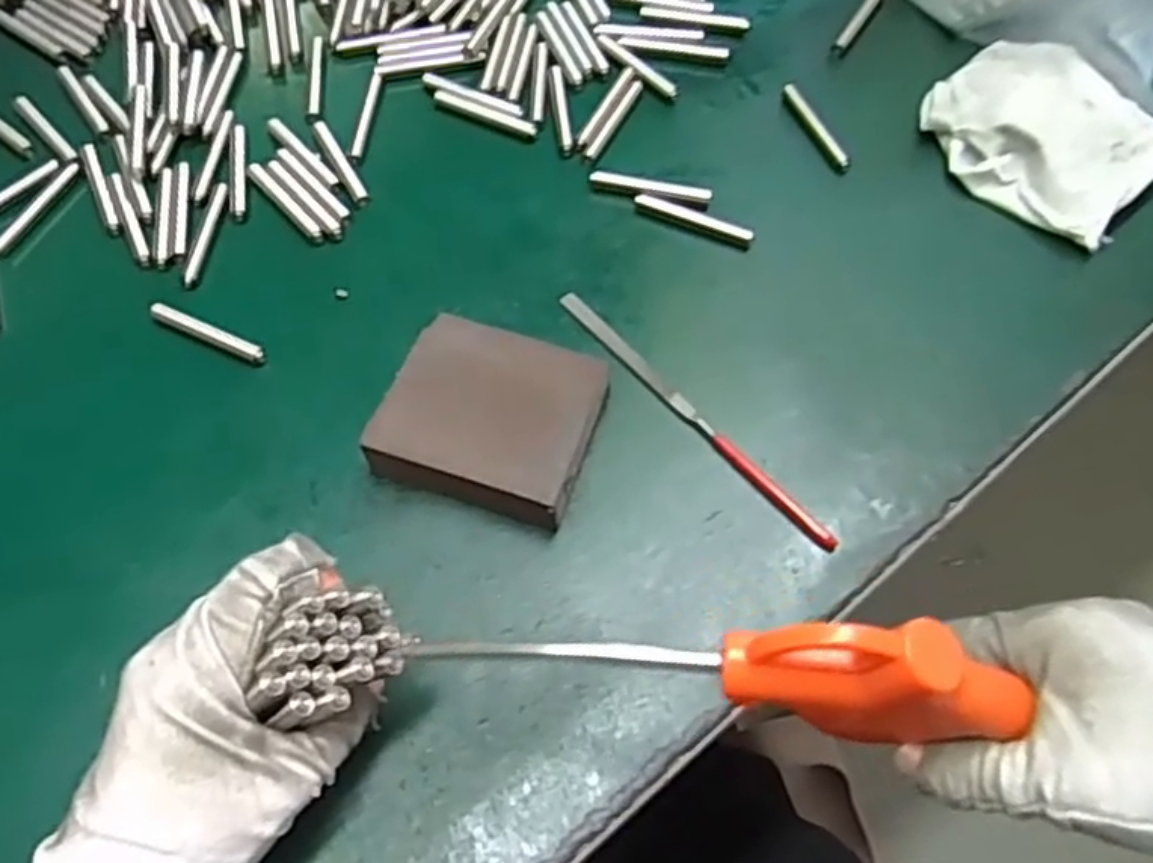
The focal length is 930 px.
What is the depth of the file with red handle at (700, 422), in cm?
38.9
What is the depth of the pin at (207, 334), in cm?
41.2
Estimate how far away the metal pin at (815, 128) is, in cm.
46.4
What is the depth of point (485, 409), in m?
0.365
